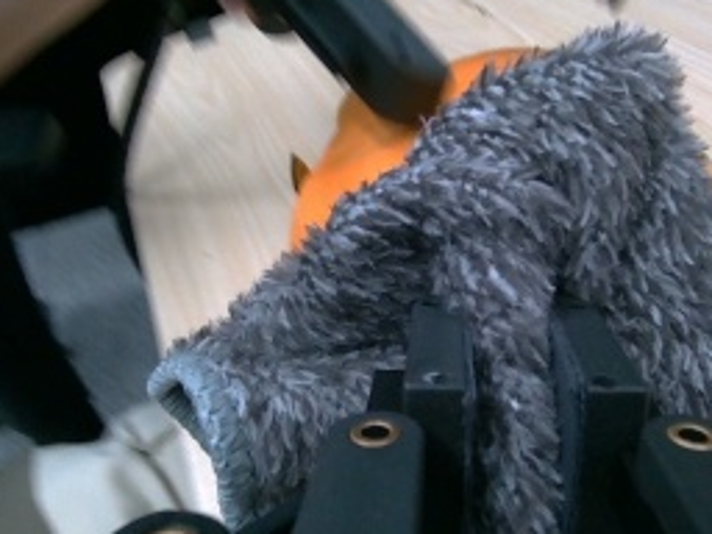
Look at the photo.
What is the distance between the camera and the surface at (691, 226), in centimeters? 9.8cm
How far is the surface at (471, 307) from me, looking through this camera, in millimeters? 88mm
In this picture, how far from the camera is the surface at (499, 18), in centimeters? 41.2cm
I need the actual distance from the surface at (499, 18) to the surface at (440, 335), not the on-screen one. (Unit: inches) 15.1in
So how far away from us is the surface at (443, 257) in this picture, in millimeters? 92mm
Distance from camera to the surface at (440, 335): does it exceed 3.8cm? yes
